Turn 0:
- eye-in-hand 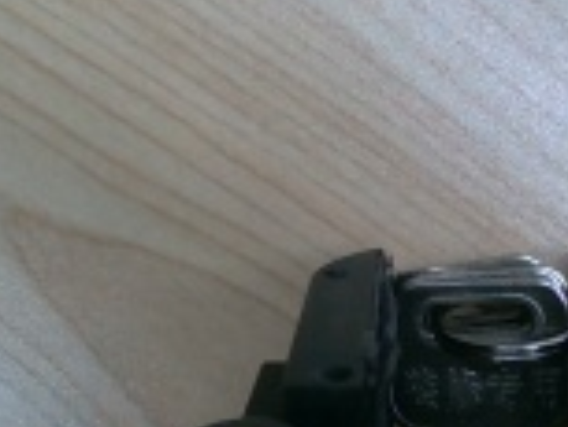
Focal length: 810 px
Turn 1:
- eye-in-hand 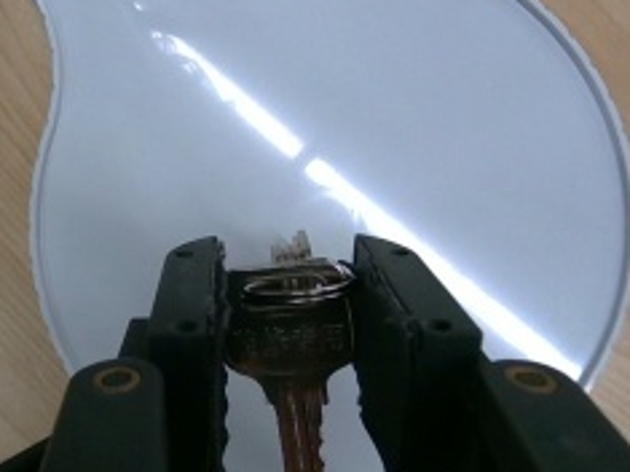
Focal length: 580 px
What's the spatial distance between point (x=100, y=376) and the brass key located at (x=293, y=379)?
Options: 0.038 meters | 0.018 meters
0.038 meters
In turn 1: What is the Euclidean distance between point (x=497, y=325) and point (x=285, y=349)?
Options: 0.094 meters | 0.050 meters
0.094 meters
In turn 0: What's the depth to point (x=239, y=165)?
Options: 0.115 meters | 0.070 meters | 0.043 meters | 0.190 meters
0.115 meters
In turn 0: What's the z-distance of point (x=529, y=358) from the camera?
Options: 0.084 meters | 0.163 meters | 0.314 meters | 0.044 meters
0.084 meters
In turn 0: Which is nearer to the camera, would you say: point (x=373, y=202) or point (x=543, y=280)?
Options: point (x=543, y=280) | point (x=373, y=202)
point (x=543, y=280)
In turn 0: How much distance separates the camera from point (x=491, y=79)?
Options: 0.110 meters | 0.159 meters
0.110 meters
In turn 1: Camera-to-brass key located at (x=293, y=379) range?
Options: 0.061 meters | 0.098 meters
0.098 meters
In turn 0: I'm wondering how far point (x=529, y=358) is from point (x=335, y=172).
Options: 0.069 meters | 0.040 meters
0.040 meters
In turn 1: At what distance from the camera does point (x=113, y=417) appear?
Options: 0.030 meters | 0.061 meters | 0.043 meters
0.061 meters
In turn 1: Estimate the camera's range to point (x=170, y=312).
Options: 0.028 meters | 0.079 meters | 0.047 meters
0.079 meters
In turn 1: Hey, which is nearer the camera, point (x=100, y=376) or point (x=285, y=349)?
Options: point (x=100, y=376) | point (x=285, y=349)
point (x=100, y=376)
